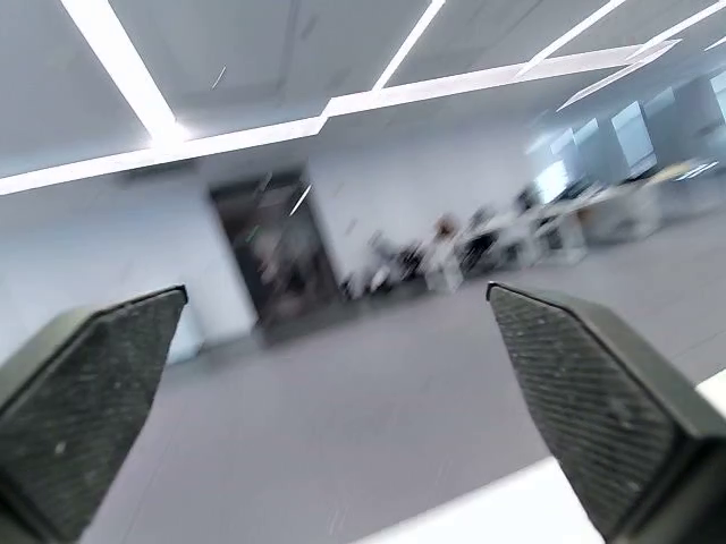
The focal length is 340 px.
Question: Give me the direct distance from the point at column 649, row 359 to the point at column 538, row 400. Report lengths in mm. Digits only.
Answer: 28

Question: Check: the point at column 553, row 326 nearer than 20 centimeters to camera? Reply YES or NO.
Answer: YES

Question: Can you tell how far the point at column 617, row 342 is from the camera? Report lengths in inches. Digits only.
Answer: 2.7

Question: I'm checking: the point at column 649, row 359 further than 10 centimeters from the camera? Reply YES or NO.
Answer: NO

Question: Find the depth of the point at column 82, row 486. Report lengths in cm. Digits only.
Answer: 7.2

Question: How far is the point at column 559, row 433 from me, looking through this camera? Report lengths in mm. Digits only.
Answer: 82

